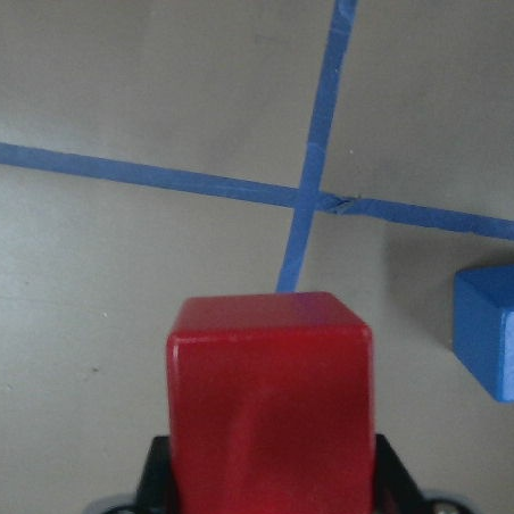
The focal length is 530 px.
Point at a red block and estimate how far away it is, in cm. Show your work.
Position in the image: (270, 372)
Endpoints: (171, 412), (372, 403)
Size in pixels = sqrt((372 - 171)**2 + (412 - 403)**2) = 201 px
Real size ~ 4.9 cm
Depth = focal length * real size / size in pixels = 530 * 4.9 / 201 = 12.9 cm
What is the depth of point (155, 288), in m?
0.27
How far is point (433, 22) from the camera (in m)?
0.24
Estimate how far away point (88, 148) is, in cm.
25.0
